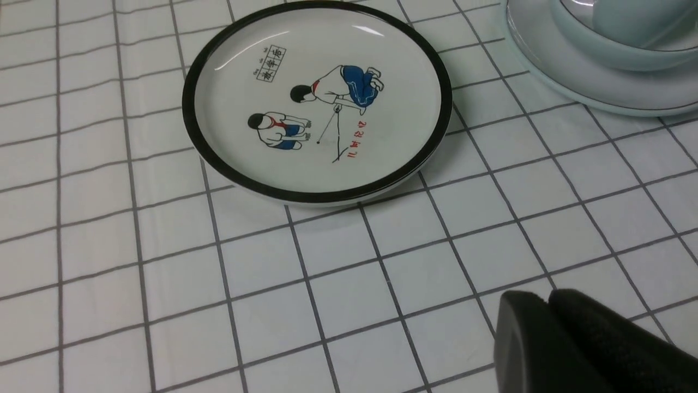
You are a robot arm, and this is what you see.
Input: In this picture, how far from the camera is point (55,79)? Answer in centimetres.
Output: 38.4 cm.
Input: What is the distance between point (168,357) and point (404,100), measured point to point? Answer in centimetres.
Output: My estimate is 23.5 cm.
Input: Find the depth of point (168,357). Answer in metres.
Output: Roughly 0.278 m from the viewpoint.
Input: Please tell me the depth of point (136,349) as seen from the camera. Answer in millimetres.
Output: I'd estimate 280 mm.
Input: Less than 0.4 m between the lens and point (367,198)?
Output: Yes
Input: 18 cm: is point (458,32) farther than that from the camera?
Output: Yes
